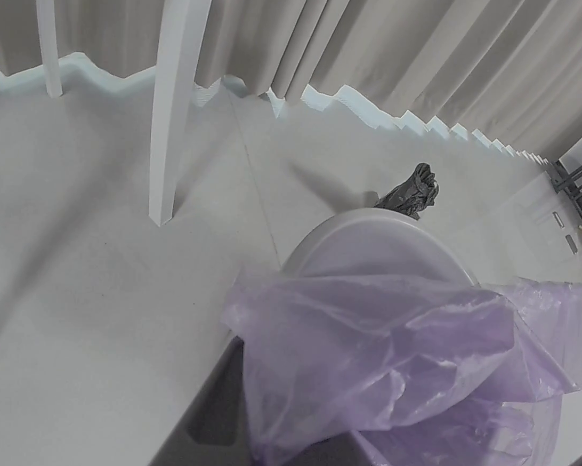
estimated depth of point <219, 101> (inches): 22.7
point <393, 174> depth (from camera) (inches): 28.0
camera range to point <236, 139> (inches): 21.2
